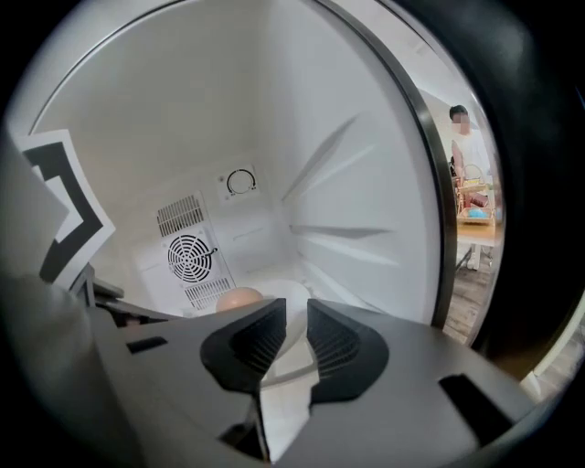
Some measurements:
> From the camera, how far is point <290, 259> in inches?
8.9
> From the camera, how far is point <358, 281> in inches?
2.7
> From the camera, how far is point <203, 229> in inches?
7.5
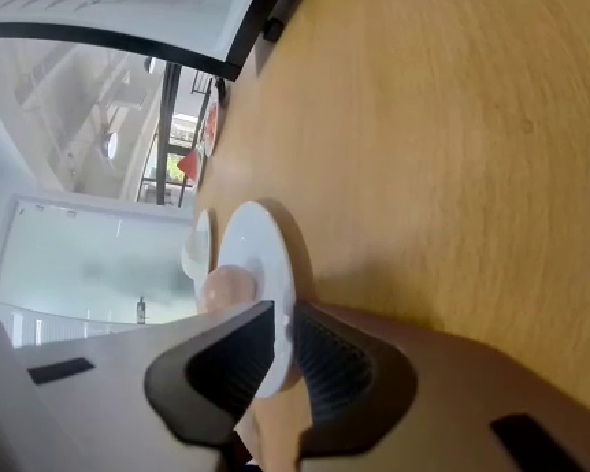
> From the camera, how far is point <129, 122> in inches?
130.3
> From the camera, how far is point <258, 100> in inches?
7.8
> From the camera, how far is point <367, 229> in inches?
3.4
